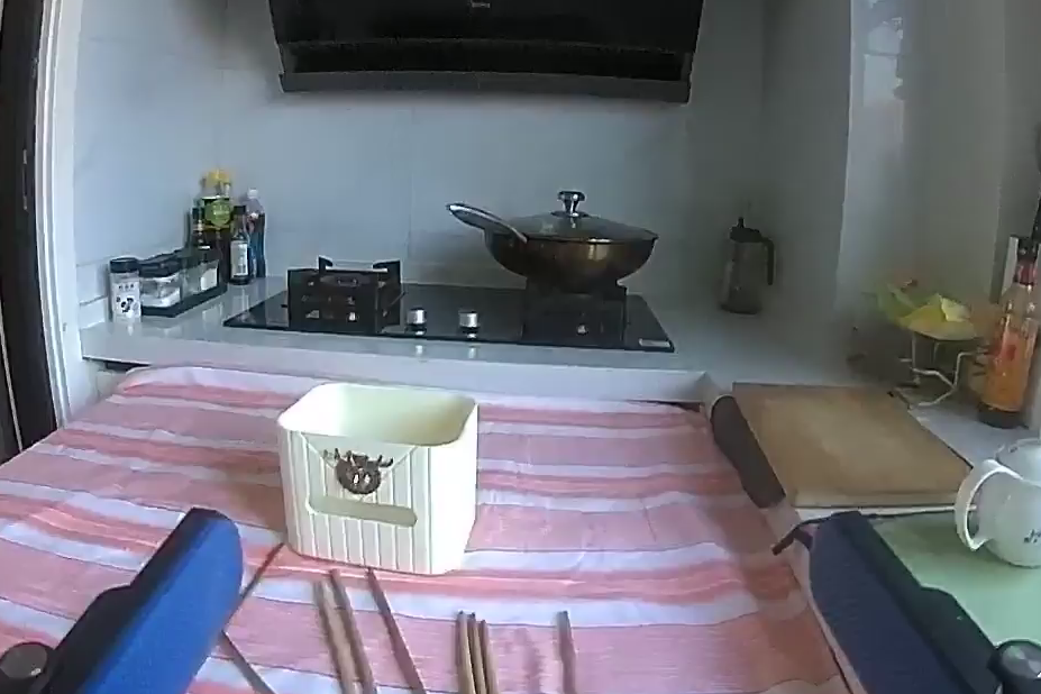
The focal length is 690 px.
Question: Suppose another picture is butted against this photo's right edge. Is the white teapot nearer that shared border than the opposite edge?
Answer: yes

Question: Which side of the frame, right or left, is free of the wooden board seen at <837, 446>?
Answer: left

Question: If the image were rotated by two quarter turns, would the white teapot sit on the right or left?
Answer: left

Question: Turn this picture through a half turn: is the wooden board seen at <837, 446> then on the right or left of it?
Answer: left

